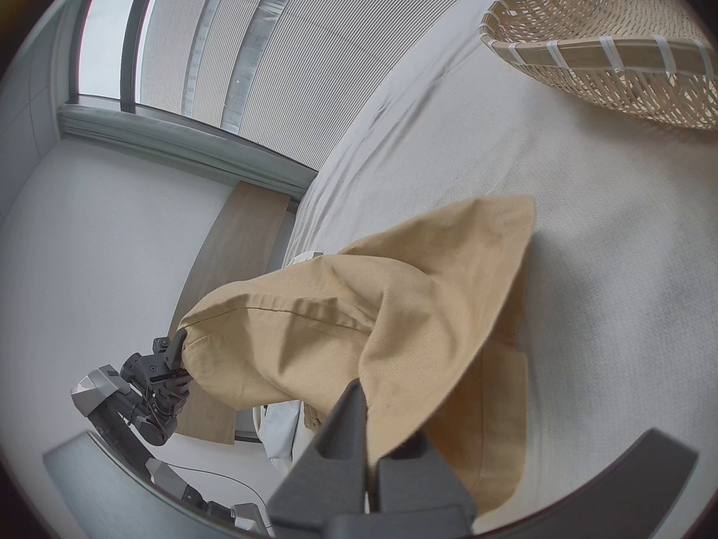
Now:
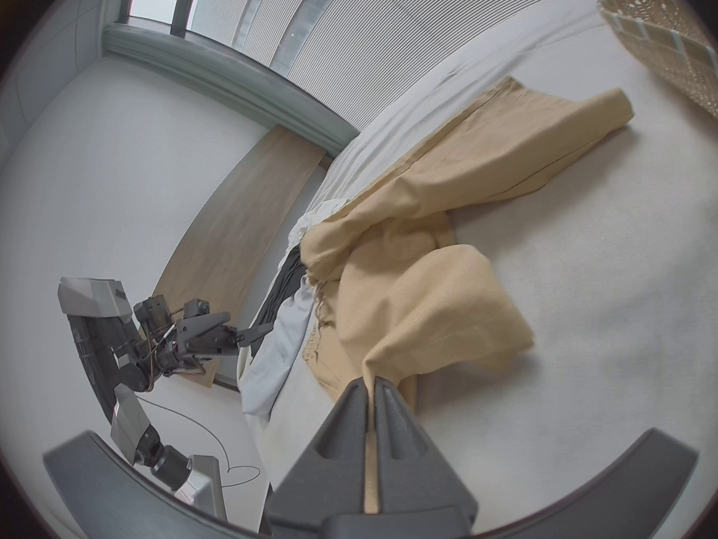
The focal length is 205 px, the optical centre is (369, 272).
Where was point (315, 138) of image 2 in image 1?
[278, 187]
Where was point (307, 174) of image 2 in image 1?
[278, 222]
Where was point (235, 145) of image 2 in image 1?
[205, 210]
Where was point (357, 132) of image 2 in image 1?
[315, 172]
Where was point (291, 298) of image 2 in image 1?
hidden
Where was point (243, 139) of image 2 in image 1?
[211, 202]
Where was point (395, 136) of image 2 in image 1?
[343, 184]
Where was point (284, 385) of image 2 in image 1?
[297, 427]
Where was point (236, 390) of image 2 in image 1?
[258, 442]
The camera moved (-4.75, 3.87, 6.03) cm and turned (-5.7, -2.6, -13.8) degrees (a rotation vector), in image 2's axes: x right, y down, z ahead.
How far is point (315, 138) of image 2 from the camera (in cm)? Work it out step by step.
Same point in image 1: (278, 187)
Lens distortion: too large to triangulate
Depth by eye ≈ 117.1 cm
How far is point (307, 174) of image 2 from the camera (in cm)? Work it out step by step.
Same point in image 1: (278, 222)
Lens distortion: too large to triangulate
Depth by eye ≈ 115.5 cm
